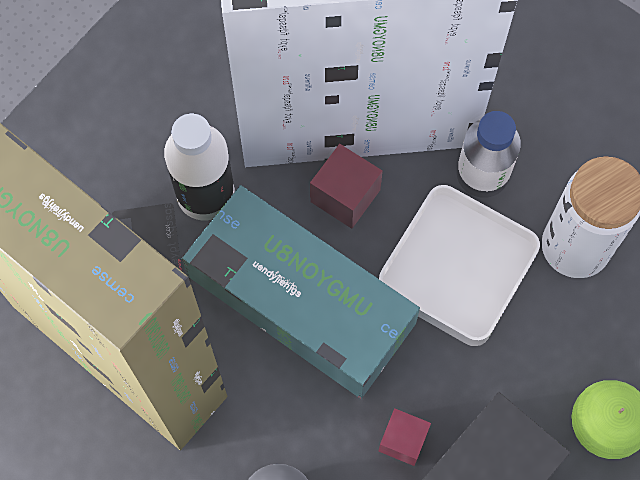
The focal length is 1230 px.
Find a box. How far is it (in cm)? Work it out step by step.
Position in the image: (300, 291)
Edge pixels: (208, 224), (392, 354)
Span in pixels = √((392 − 208)² + (354 − 224)²) = 225 px
Physical span ≈ 18.5 cm
Depth = focal length × physical span / span in pixels = 1230 × 18.5 / 225 = 101.1 cm
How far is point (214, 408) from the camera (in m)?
1.006
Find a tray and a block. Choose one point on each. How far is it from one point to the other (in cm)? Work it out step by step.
Tray: pixel (460, 264), depth ≈ 105.5 cm
Block: pixel (345, 186), depth ≈ 103.5 cm
Difference in the image plane ≈ 11.9 cm
Depth difference = 105.5 − 103.5 = 2.0 cm
Total distance = √(difference in the image plane² + depth difference²) = √(11.9² + 2.0²) = 12.1 cm
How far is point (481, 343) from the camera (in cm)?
102.9
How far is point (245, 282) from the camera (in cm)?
99.9
